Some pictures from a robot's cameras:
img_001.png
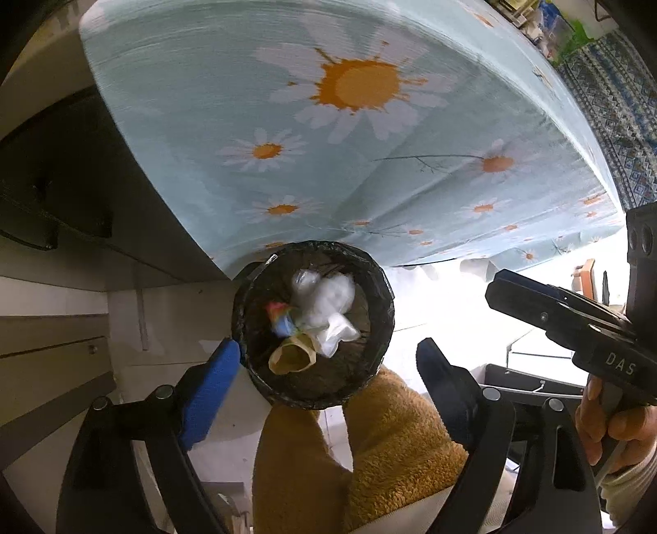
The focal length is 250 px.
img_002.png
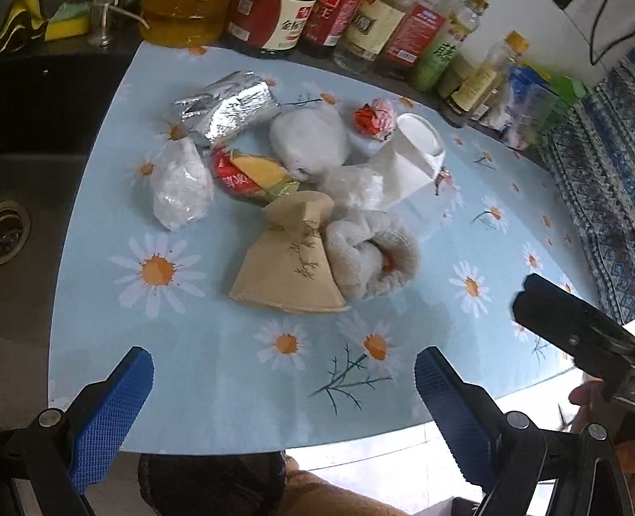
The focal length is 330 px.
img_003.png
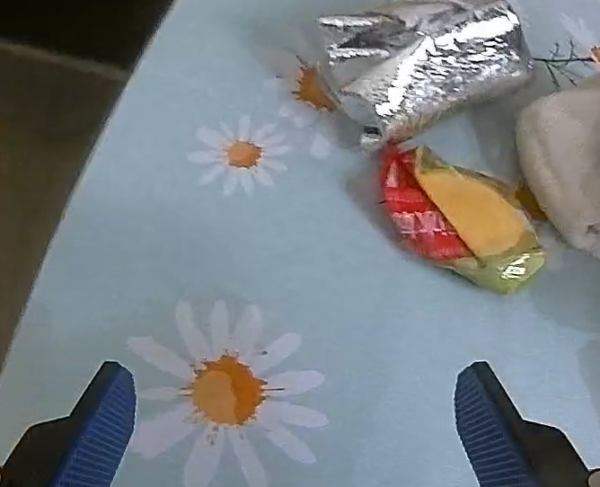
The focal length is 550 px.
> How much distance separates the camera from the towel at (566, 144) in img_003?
0.209 m.
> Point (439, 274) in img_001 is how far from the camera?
1.123 m.
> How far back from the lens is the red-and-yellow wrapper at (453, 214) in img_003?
0.200 m.
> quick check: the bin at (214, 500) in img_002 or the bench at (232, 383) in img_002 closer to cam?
The bench.
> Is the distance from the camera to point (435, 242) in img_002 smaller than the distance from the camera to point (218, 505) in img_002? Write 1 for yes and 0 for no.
1
